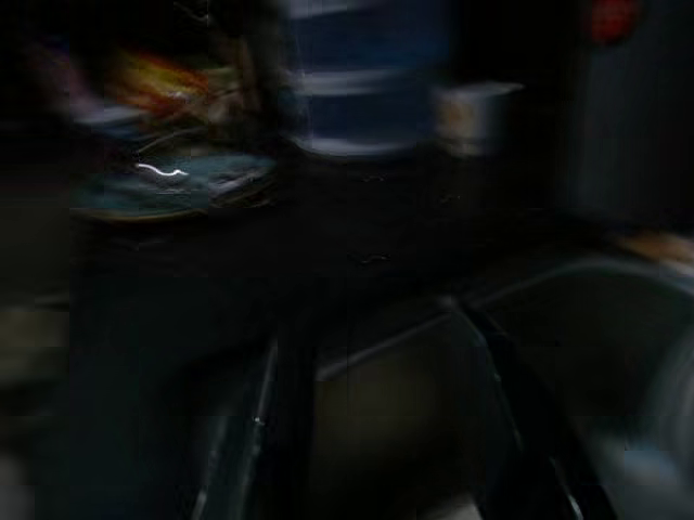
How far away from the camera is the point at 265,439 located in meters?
0.068

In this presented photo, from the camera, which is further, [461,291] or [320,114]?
[320,114]

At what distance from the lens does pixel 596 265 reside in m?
0.367

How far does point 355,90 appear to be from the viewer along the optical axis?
0.605 m

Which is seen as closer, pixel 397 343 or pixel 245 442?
pixel 245 442

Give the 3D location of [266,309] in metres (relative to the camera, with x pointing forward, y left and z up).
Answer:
(0.286, 0.054, -0.038)

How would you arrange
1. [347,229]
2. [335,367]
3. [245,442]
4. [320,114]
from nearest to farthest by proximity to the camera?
[245,442]
[335,367]
[347,229]
[320,114]

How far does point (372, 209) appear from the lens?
1.463 feet

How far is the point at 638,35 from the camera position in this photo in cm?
30.3

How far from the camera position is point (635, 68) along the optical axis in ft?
1.023

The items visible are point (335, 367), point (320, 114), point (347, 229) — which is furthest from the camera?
point (320, 114)

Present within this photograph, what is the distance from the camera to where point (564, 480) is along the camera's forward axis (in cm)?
6.1

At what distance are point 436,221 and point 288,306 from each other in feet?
0.567

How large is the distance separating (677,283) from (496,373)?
338 millimetres

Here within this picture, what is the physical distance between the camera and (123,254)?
1.261 ft

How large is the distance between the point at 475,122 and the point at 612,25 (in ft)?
0.824

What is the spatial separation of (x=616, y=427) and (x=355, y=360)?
0.829ft

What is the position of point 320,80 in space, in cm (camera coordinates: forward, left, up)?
(62.2, 4.0, 24.0)

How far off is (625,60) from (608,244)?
0.485ft

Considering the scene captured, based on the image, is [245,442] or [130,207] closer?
[245,442]

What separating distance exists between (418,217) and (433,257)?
8.2 centimetres

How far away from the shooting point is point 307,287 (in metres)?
0.318

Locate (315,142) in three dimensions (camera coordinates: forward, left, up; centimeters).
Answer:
(67.8, 5.1, 16.7)
